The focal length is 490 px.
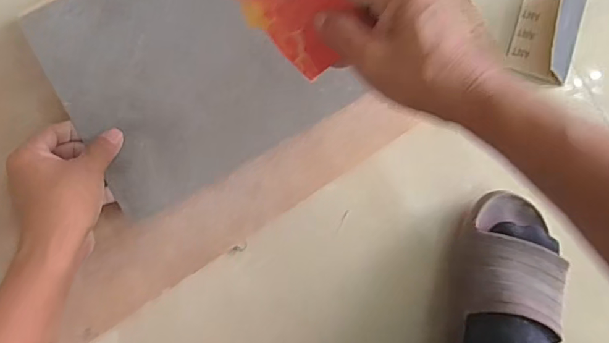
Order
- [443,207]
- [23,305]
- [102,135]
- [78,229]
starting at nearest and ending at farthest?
1. [23,305]
2. [78,229]
3. [102,135]
4. [443,207]

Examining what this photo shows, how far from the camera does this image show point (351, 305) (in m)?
0.53

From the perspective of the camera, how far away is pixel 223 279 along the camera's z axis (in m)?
0.50

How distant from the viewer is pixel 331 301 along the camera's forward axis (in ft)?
1.73

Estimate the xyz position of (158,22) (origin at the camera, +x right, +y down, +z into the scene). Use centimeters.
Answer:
(-13.3, -13.5, 41.9)

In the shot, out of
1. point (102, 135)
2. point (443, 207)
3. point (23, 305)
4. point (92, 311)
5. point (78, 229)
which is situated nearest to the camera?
point (23, 305)

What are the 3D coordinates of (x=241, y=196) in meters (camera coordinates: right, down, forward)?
(-0.063, 0.023, 0.473)

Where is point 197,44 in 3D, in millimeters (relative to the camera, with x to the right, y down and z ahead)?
(-98, -114, 427)

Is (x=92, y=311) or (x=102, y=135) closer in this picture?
(x=102, y=135)

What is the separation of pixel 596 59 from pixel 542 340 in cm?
29.5

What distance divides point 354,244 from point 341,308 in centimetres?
6.7

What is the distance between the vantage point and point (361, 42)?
1.048 ft

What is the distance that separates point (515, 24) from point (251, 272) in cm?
37.7

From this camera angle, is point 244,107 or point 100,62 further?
point 244,107

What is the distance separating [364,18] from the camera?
1.097 ft

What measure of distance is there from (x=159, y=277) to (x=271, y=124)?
180mm

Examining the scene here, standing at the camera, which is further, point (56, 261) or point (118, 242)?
point (118, 242)

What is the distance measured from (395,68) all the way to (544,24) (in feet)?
1.01

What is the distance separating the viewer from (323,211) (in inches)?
20.09

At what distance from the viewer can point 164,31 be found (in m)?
0.42

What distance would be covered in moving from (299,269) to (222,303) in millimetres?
85

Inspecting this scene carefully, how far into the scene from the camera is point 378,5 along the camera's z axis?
32.6 cm

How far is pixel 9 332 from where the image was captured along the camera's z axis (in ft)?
0.95
